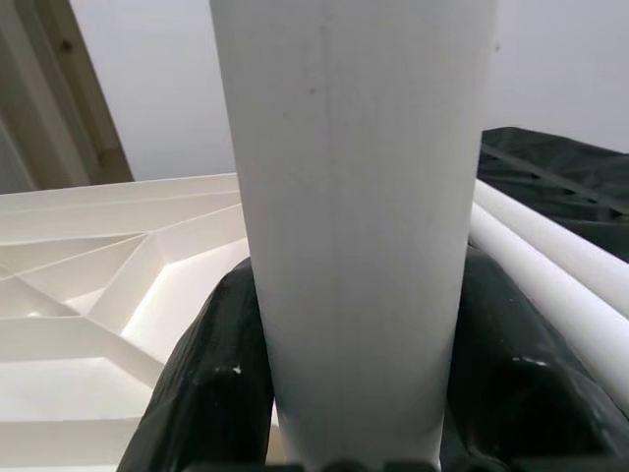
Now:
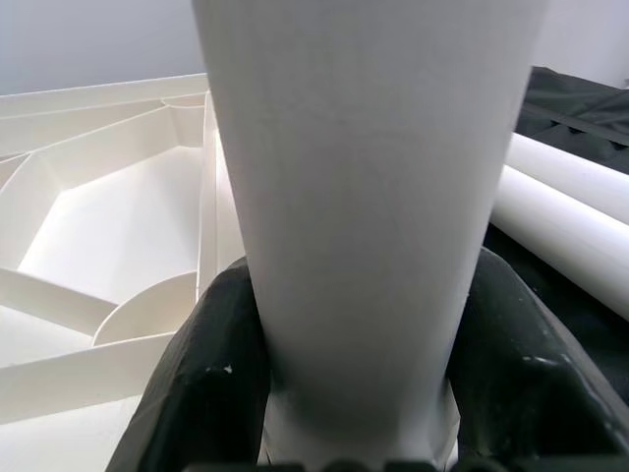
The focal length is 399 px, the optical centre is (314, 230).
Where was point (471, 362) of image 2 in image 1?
on the gripper
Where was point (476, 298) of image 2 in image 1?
on the gripper
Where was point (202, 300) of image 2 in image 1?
on the gripper
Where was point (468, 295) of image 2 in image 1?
on the gripper
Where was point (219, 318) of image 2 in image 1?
on the gripper
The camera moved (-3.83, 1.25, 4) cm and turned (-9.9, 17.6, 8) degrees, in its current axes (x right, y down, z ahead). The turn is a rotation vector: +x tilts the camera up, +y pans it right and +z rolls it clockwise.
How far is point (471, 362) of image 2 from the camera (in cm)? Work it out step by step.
Match in image 1: it moves with the camera, so can't triangulate
Depth by eye ≈ 6.1 cm
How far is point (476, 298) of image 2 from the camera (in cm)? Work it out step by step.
Match in image 1: it moves with the camera, so can't triangulate
Depth by eye ≈ 6.2 cm
